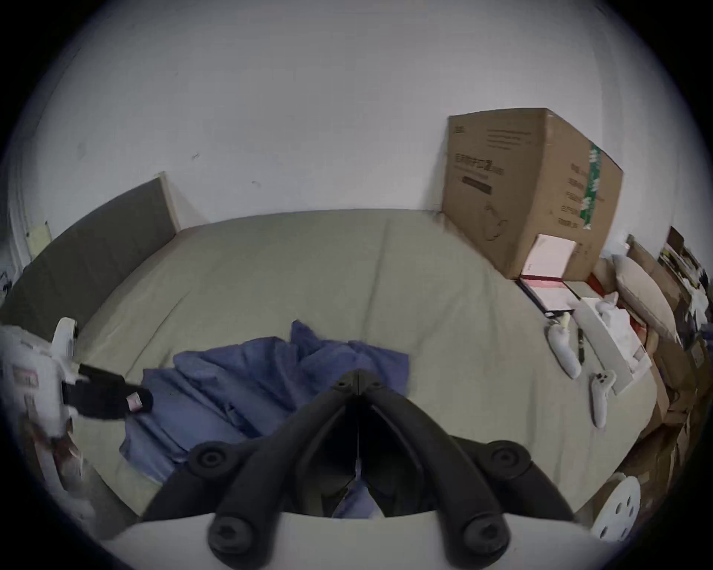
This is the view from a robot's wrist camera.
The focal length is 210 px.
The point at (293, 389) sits 26 cm from the camera.
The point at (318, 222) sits 83 cm from the camera.
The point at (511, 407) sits 24 cm from the camera.
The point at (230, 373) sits 28 cm from the camera.
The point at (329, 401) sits 8 cm from the camera.
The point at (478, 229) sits 66 cm from the camera.
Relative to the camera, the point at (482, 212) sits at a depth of 63 cm.
